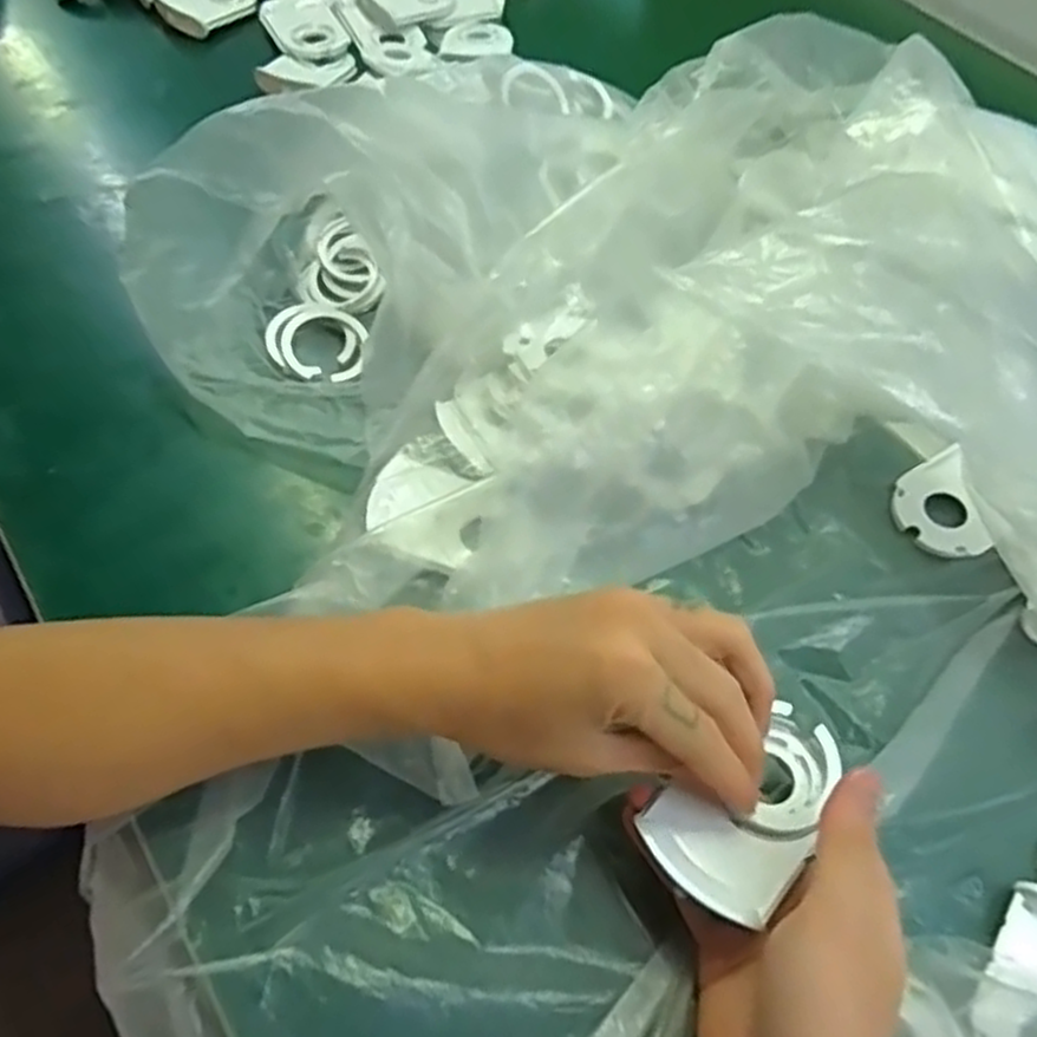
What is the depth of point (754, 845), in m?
0.335
